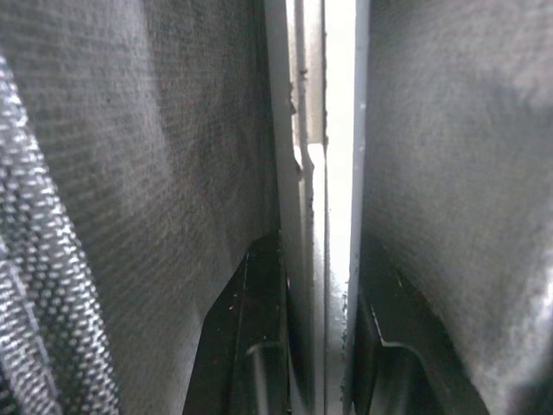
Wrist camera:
Can you tell how far the point at (x=343, y=350) is from the camera? In centimeters, please. Digits only.
Answer:
6.4
Judging from the image, how far is the point at (x=498, y=213) from the laptop near (x=302, y=260)? In centimeters, please. Digits only.
Answer:
3.3
How far into the scene is the point at (x=271, y=402), counting from the camera? In centimeters, please. Digits only.
Answer:
6.0
The point at (x=218, y=13) vs the point at (x=137, y=328): is the first one farther from the camera? Write 1 for yes and 0 for no.
Answer:
1
